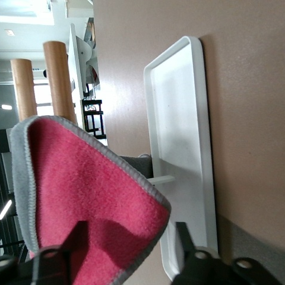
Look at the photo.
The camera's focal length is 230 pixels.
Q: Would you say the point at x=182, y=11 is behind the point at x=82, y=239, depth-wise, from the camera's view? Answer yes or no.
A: Yes.
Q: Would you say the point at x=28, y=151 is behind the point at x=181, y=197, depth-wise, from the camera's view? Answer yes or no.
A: No.
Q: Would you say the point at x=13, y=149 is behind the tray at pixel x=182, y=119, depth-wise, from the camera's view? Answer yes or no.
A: No.
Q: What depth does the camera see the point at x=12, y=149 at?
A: 162 millimetres.
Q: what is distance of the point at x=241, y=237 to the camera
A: 144 millimetres.
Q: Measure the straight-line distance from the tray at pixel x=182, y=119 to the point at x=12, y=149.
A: 132 millimetres.
